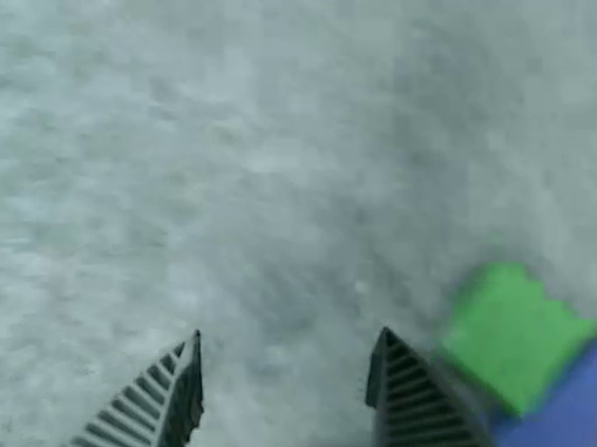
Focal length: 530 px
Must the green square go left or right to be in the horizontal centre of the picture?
left
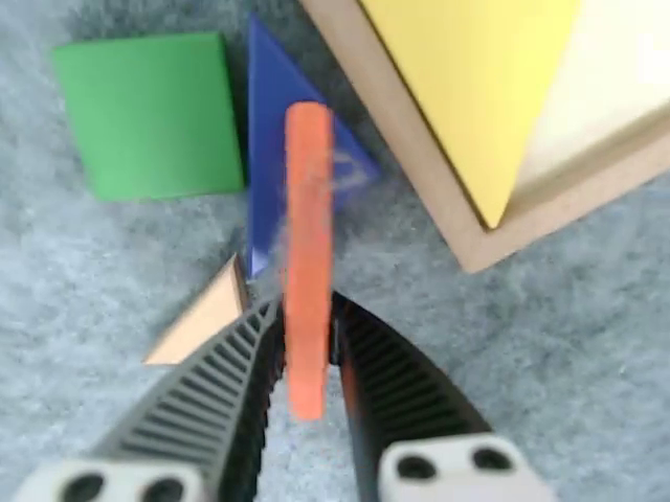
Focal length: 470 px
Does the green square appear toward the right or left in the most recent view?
left
